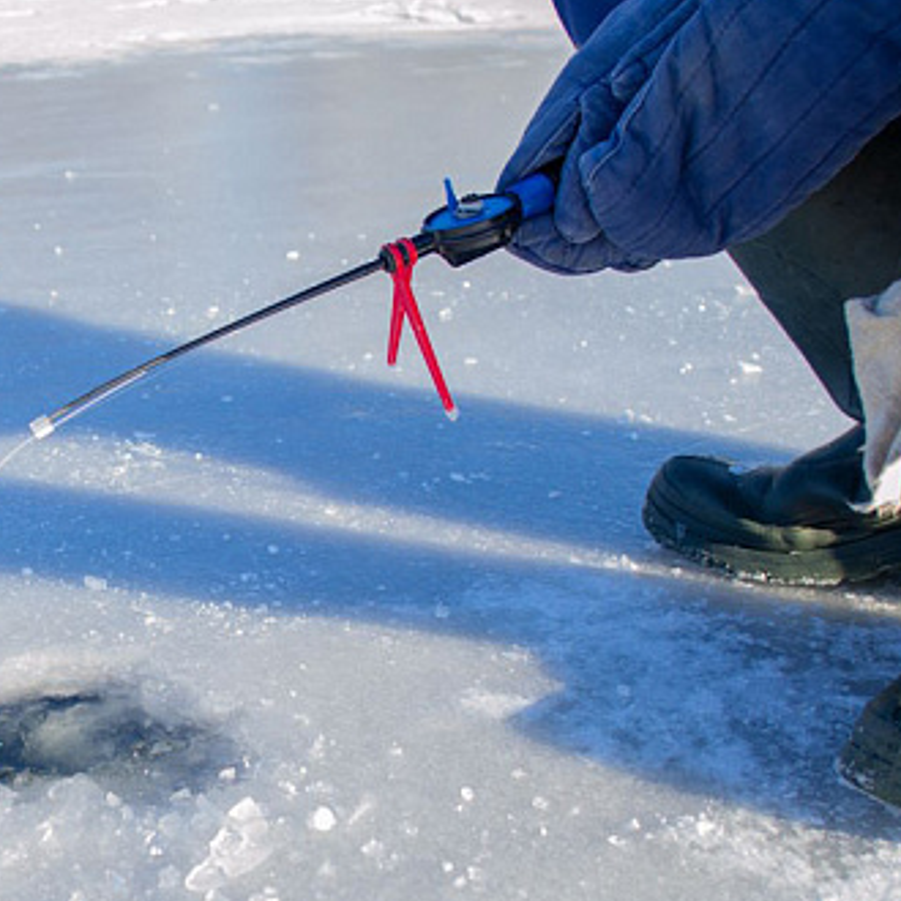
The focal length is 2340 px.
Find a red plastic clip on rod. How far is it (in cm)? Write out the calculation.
Location: (410, 315)
Edge pixels: (389, 244), (451, 419)
Size in pixels = √((451 - 389)² + (419 - 244)²) = 186 px
Physical size ≈ 11.3 cm
Distance = focal length · physical size / size in pixels = 2340 · 11.3 / 186 = 142.2 cm
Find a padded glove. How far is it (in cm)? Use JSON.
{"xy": [763, 66], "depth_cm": 138.1}
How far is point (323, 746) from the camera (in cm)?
140.7
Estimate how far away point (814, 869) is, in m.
1.285
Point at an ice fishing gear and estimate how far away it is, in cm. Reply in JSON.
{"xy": [397, 258], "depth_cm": 142.3}
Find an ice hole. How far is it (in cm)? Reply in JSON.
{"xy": [94, 744], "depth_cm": 141.9}
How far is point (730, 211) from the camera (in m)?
1.434
